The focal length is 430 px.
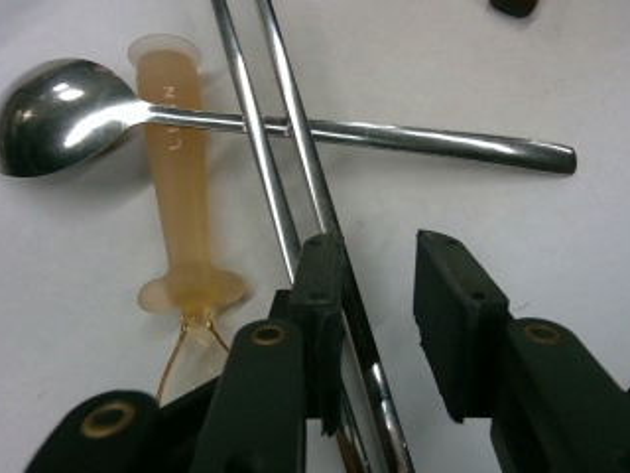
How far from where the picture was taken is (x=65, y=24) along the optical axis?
151mm

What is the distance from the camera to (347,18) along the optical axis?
15.0 cm

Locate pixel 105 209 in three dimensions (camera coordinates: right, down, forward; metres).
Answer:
(-0.063, -0.008, 0.133)

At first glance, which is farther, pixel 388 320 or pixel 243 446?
pixel 388 320

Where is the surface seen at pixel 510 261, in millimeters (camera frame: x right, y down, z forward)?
(60, 8, 127)

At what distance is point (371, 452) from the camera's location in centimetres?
10.5

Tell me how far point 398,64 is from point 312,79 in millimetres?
30

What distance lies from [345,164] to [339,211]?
16mm

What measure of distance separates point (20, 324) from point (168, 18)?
108 mm

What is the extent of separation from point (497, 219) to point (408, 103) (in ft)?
0.158

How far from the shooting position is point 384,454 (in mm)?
96

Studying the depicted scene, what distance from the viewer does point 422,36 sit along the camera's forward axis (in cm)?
14.7

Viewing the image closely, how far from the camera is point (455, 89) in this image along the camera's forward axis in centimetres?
14.2

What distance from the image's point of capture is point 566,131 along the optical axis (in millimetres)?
137

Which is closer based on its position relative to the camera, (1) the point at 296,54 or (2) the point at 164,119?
(2) the point at 164,119

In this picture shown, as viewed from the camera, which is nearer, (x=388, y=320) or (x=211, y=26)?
(x=388, y=320)

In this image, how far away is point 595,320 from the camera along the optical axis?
4.77 inches

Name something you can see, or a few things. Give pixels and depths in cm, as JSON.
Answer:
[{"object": "steel spoon", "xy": [65, 113], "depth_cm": 12.3}]
